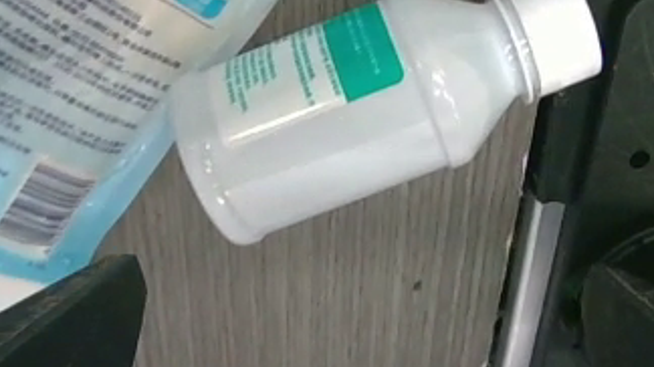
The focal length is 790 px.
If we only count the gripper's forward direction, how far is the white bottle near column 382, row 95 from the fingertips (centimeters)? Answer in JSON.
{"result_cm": 4.7}
